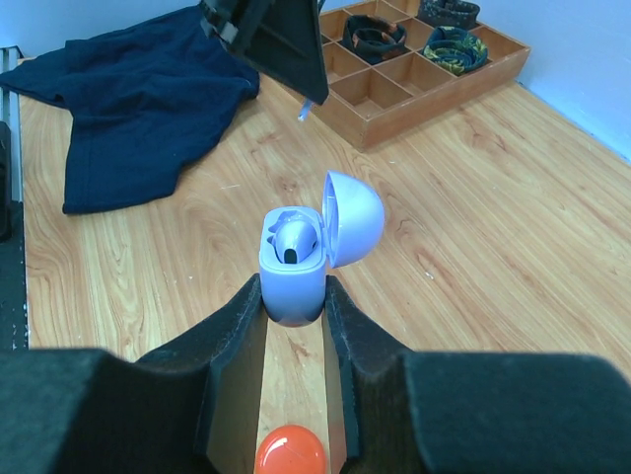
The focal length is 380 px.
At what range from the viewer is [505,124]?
0.54 meters

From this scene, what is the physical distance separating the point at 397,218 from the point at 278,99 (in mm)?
260

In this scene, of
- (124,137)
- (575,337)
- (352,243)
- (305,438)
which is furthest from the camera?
(124,137)

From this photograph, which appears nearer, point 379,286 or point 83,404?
point 83,404

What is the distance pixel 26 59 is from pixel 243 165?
445 mm

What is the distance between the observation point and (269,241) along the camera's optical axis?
0.12 metres

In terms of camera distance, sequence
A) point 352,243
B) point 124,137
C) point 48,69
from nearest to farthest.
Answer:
point 352,243
point 124,137
point 48,69

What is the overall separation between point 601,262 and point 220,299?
0.39m

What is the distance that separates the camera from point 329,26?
64.5 cm

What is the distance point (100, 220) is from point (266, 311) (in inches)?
13.74

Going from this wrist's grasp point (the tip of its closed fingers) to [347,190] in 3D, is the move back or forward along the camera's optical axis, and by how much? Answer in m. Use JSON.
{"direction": "back", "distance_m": 0.034}

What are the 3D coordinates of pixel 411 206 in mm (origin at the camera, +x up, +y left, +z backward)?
(31, -112, -434)

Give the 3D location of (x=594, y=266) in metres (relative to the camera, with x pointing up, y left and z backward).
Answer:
(-0.033, -0.294, -0.396)

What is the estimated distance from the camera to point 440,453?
29mm

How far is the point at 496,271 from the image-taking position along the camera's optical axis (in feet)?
1.27

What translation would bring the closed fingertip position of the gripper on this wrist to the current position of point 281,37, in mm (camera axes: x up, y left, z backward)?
(145, 13, -93)

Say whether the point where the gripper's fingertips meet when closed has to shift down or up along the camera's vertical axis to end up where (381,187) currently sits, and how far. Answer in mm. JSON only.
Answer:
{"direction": "up", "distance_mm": 75}

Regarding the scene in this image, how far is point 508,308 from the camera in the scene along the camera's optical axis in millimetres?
360

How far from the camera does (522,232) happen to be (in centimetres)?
41.9

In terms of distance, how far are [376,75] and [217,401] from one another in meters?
0.53

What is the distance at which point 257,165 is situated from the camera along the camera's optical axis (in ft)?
1.52

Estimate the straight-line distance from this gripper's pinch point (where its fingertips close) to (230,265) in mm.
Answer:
237

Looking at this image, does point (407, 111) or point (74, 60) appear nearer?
point (407, 111)

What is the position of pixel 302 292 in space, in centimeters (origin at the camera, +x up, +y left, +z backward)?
(-1.7, 0.3, -11.3)

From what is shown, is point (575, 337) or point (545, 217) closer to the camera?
point (575, 337)

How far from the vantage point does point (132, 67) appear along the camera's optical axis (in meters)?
0.56

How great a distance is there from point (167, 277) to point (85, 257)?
0.09 metres
